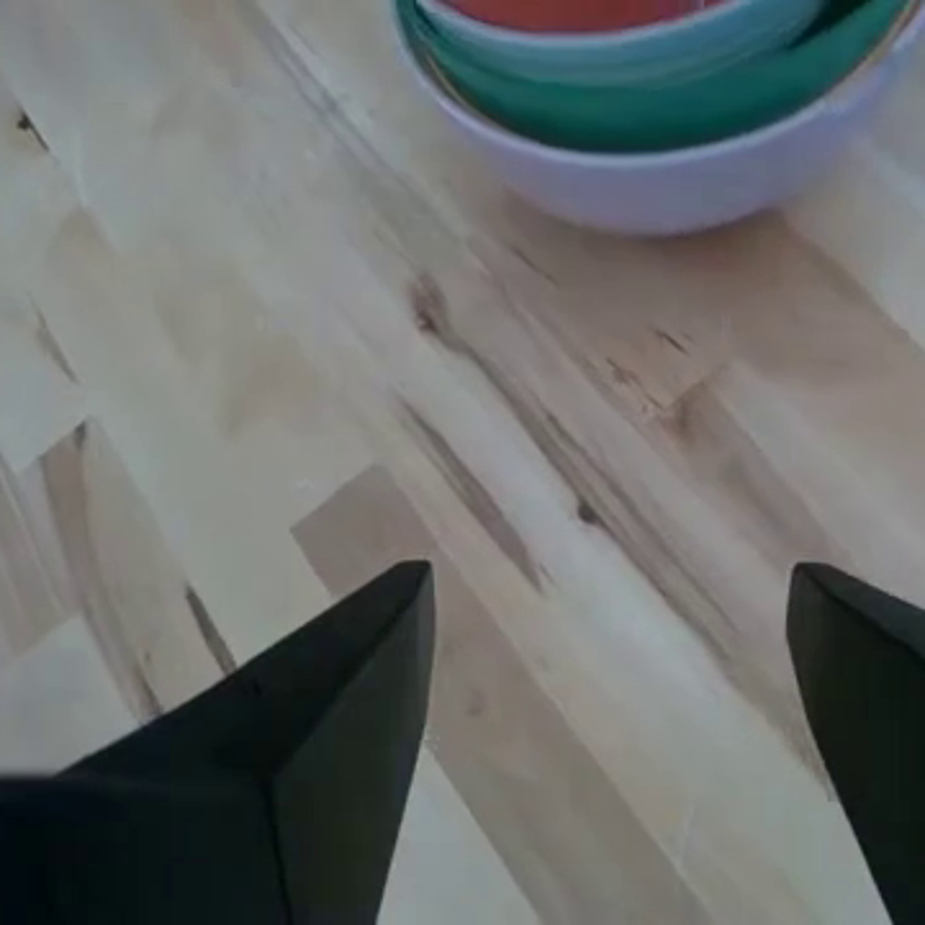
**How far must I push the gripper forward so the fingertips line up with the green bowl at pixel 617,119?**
Depth-wise, along the approach, the green bowl at pixel 617,119 lies in front of the fingers by 6.1 inches.

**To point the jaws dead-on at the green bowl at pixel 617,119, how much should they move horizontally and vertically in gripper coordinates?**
The in-plane displacement from the gripper axis to the green bowl at pixel 617,119 amounts to 0.4 inches right and 2.5 inches up.

